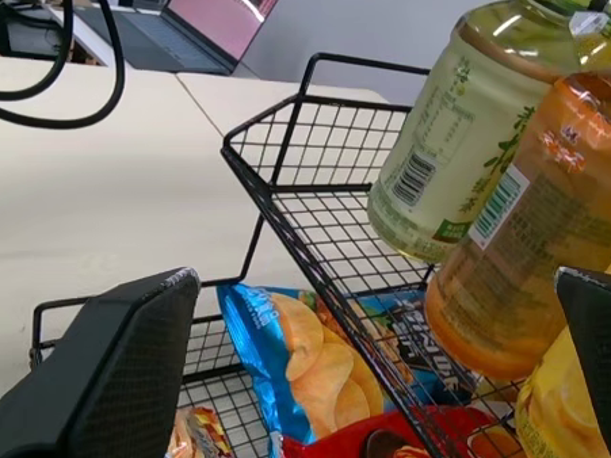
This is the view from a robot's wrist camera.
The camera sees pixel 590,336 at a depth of 9 cm.
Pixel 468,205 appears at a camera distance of 26 cm.
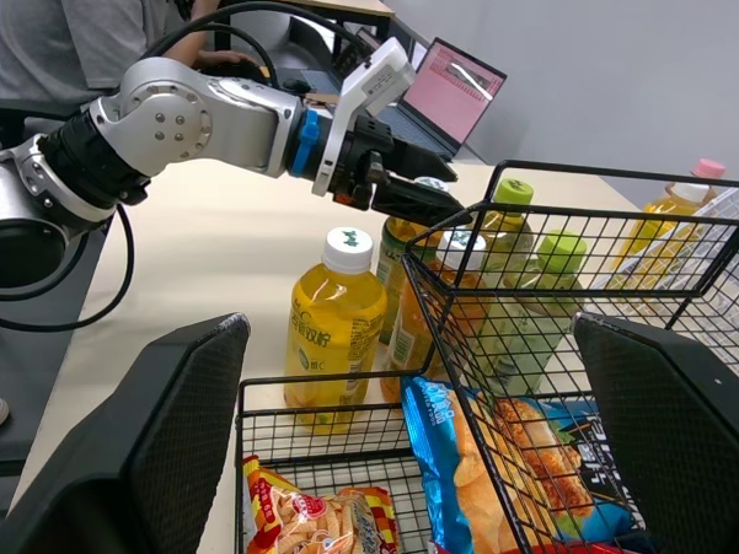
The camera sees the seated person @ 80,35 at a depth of 91 cm.
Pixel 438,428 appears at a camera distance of 29 cm.
